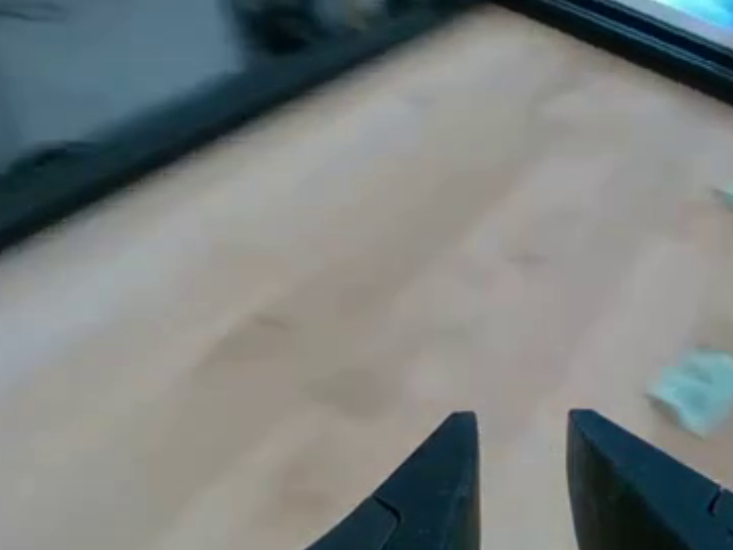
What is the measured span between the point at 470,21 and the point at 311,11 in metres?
1.153

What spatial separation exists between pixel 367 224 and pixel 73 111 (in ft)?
5.984

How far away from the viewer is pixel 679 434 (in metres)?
0.291

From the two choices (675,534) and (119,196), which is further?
(119,196)

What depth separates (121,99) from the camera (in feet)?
6.678

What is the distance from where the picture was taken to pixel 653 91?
1.802 ft

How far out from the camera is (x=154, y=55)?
2.239m

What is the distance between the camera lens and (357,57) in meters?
0.510

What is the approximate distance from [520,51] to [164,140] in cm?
32.7

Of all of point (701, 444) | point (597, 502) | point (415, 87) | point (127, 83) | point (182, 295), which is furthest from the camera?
point (127, 83)

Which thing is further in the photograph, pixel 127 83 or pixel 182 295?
pixel 127 83

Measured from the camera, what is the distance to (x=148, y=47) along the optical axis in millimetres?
2276

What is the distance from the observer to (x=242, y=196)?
392 mm

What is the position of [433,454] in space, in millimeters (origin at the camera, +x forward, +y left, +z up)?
(86, -9, -24)

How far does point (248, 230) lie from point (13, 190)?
4.45 inches

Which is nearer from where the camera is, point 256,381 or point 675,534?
point 675,534

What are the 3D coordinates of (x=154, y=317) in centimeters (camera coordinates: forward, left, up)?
(32.1, 9.8, -2.0)

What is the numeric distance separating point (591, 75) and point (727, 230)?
208 mm

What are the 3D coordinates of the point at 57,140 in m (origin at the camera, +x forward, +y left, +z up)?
(1.866, 0.804, 0.351)

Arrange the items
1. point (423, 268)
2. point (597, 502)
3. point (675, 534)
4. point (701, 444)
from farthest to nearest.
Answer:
1. point (423, 268)
2. point (701, 444)
3. point (597, 502)
4. point (675, 534)

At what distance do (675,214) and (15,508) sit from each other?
0.398m

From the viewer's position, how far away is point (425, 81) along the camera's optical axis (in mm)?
514

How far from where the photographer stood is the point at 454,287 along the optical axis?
35.2cm
